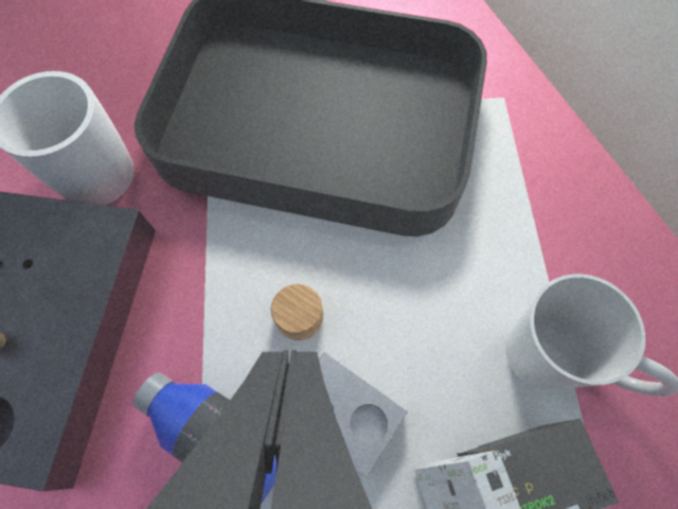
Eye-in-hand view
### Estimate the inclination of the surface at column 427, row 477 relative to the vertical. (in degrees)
13

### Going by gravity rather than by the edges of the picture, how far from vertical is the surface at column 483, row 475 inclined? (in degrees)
77

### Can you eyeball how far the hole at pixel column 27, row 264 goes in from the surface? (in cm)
1

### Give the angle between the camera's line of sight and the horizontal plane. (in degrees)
68

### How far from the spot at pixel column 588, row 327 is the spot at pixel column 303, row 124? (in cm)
31

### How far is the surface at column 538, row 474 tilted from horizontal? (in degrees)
0

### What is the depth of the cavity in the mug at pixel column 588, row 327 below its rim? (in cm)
8

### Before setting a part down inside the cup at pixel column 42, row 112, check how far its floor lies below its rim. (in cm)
9

